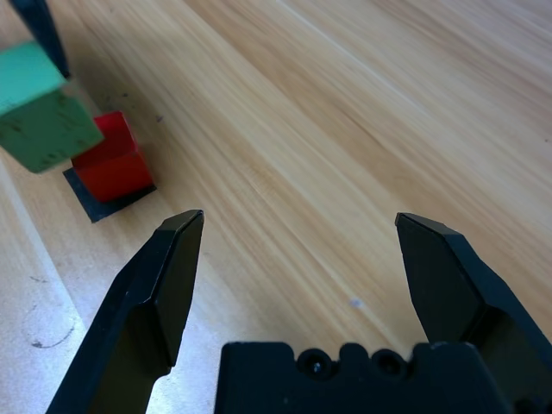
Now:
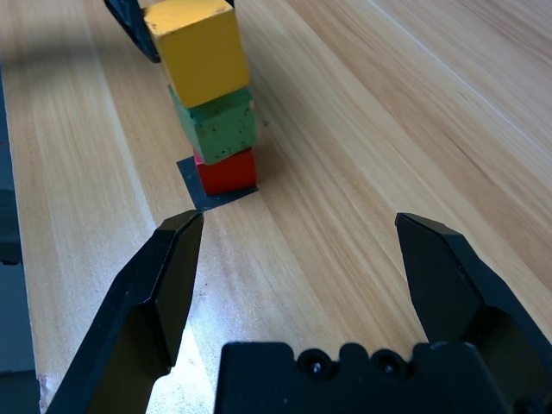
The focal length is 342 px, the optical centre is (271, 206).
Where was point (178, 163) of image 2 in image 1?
[64, 173]
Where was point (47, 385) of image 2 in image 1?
out of view
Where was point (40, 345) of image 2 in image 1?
out of view
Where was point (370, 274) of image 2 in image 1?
[279, 255]
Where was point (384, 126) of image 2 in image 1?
[279, 107]
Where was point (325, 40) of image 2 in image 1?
[214, 27]
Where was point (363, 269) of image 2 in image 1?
[271, 251]
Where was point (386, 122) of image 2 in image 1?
[281, 102]
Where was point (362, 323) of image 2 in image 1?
[275, 306]
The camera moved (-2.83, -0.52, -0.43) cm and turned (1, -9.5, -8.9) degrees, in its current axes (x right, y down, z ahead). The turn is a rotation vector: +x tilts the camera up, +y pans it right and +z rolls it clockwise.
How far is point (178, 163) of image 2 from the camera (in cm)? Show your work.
In image 1: (64, 173)
Lens distortion: small
With the camera's turn undone = (64, 173) rotated by (-1, 9.5, 8.9) degrees = (141, 156)
Shift in x = 141 - 178 = -37 px
Pixels from centre = 141 - 271 = -130 px
Depth = (focal length * move right - pixels from centre * move ahead) / shift = (342 * (-2.83) - (-130) * (-0.43)) / (-37) = (-967.86 - 55.9) / (-37) = -1023.76 / (-37) = 27.7 cm
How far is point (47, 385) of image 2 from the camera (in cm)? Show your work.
In image 1: out of view, so can't triangulate
Estimated depth ≈ 18.9 cm
